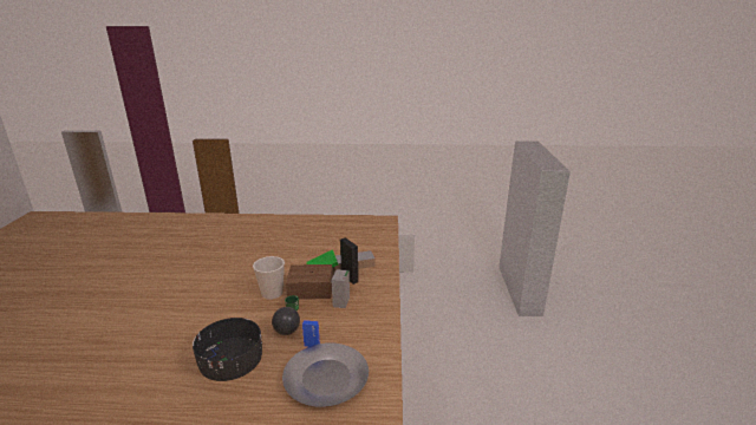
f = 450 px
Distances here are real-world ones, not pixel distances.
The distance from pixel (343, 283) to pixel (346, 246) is 11.6 centimeters.
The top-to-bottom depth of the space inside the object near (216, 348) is 4.6 centimeters.
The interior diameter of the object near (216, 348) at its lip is 11.9 centimeters.
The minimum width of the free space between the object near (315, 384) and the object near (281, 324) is 5.4 centimeters.
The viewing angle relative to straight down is 65 deg.
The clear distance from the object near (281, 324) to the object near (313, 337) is 2.6 centimeters.
